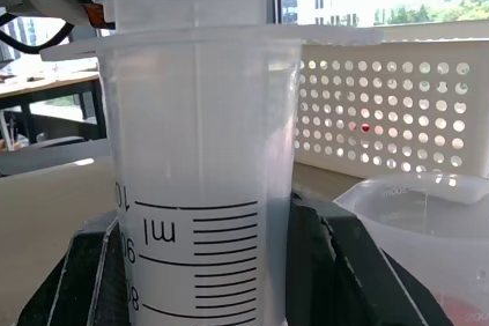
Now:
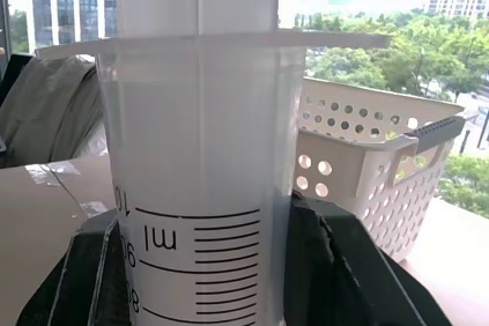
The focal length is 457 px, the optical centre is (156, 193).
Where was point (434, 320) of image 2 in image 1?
on the gripper
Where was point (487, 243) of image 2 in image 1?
out of view
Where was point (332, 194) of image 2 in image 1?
[471, 93]
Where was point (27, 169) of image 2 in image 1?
hidden
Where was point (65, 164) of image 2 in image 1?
hidden
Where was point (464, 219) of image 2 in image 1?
out of view
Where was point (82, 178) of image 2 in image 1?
hidden
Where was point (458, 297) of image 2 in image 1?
out of view
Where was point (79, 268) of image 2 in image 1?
on the gripper
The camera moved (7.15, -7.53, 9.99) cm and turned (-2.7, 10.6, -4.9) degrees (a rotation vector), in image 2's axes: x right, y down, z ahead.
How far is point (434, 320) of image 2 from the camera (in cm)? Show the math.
In image 1: it moves with the camera, so can't triangulate
Depth ~ 6.2 cm
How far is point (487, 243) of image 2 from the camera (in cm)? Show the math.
In image 1: out of view, so can't triangulate
Depth ~ 41.7 cm
